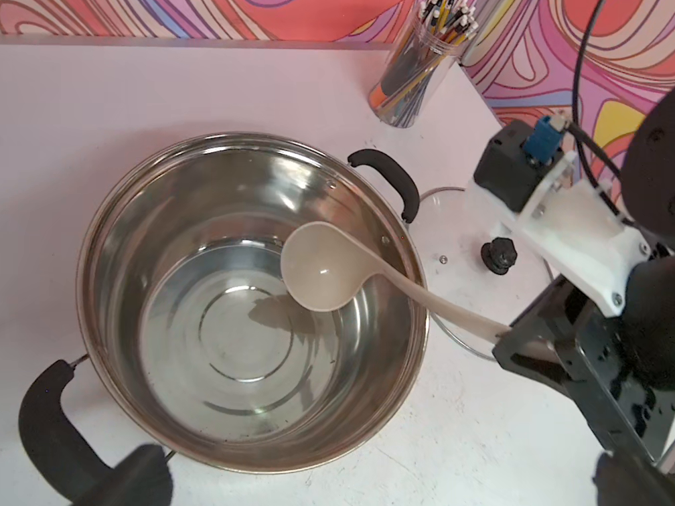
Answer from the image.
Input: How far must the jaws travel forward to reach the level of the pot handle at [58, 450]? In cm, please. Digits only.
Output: 9.4
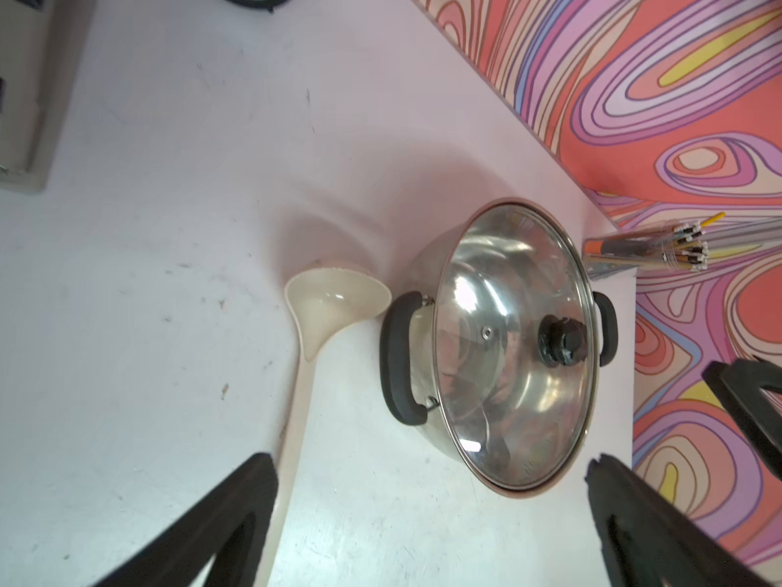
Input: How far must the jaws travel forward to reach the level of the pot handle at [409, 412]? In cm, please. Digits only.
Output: 9.3
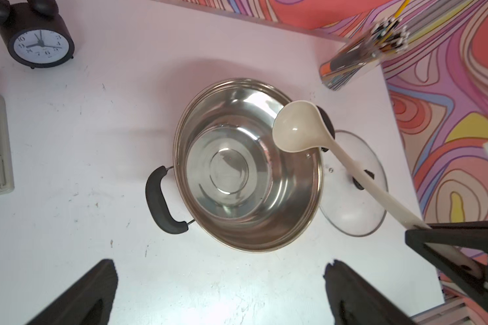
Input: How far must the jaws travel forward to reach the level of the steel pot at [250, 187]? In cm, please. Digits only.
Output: 31.1
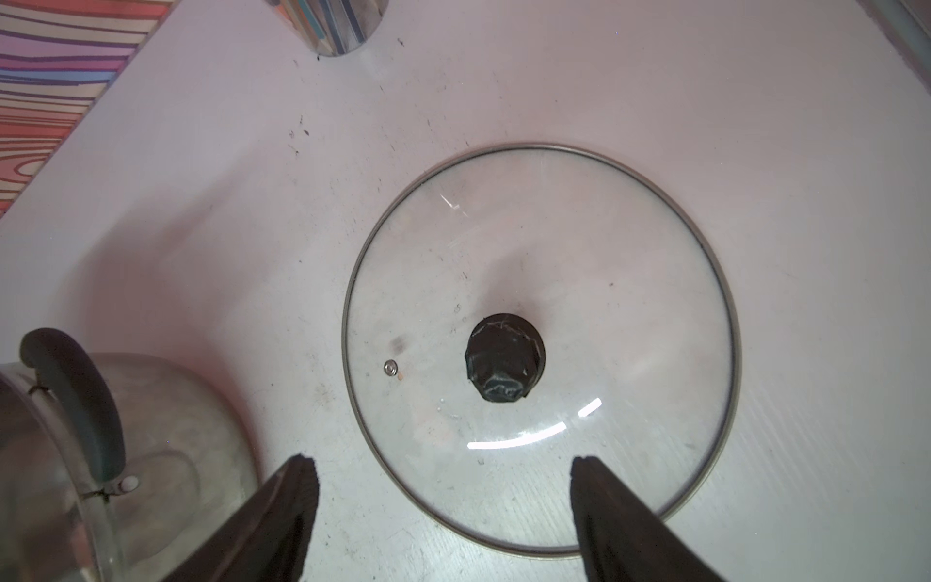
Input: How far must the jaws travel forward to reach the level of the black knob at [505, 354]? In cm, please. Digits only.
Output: 7.1
